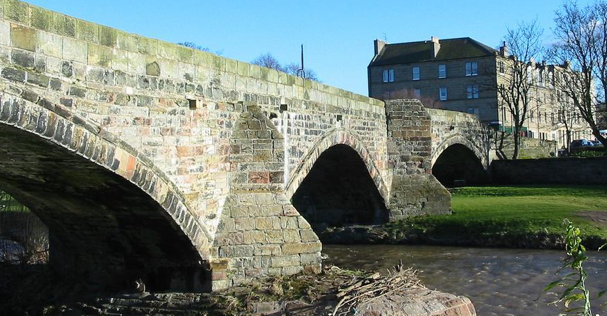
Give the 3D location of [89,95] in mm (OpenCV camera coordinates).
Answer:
(-2612, -761, 9129)

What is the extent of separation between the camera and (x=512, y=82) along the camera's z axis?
37366mm

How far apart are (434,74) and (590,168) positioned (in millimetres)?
27235

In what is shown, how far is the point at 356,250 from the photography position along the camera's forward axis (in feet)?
62.8

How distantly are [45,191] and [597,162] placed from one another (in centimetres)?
2407

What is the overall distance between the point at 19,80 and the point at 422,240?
44.2 feet

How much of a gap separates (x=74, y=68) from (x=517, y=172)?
25.5 m

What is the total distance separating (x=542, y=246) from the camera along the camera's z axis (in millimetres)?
17875

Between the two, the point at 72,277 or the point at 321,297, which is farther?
the point at 72,277

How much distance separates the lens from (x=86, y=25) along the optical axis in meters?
9.15

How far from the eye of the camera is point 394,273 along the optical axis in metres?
12.2

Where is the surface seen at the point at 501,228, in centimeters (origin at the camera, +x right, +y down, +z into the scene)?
(511, 180, 1912)

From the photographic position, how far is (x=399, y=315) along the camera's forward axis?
10.3m

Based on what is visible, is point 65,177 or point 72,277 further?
point 72,277

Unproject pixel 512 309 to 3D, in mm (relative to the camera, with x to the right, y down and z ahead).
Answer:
(3355, 2434, 11917)

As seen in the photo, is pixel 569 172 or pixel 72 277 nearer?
pixel 72 277

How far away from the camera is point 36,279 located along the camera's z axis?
528 inches

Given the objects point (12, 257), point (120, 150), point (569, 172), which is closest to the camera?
point (120, 150)

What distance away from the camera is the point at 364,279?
11.7m

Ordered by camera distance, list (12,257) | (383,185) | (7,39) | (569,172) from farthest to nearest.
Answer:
(569,172)
(383,185)
(12,257)
(7,39)

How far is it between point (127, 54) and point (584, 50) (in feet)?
90.9

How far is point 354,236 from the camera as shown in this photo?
20534 millimetres

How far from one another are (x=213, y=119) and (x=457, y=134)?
57.0 ft
